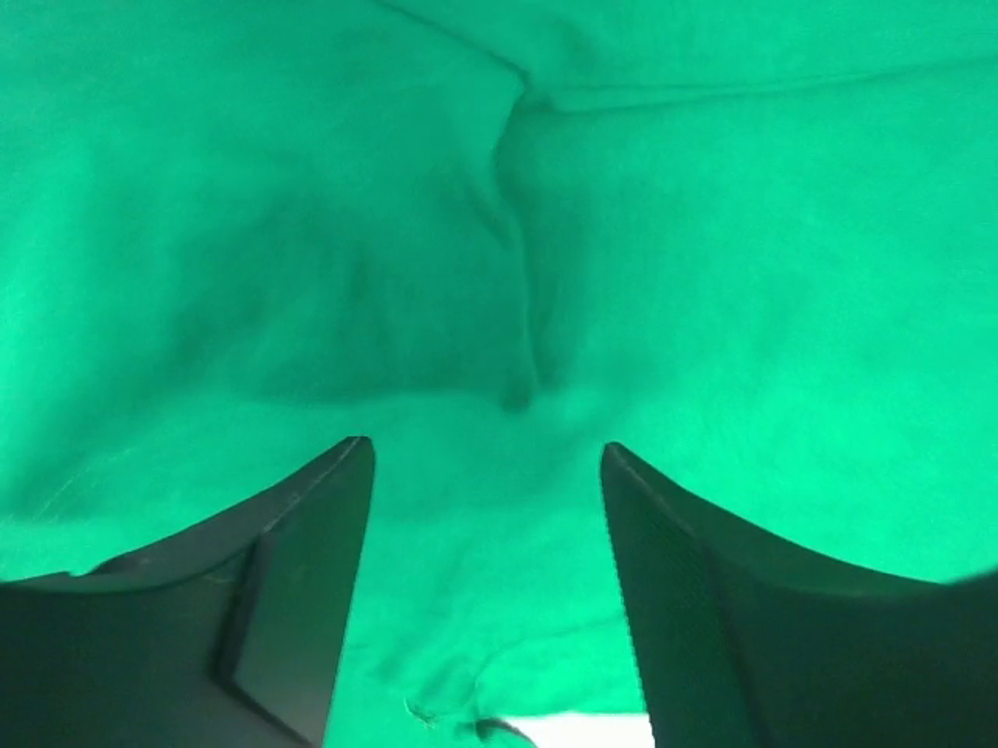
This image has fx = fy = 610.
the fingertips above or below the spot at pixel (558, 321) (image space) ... below
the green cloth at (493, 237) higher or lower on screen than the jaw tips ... higher
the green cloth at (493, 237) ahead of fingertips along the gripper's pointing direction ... 38 mm
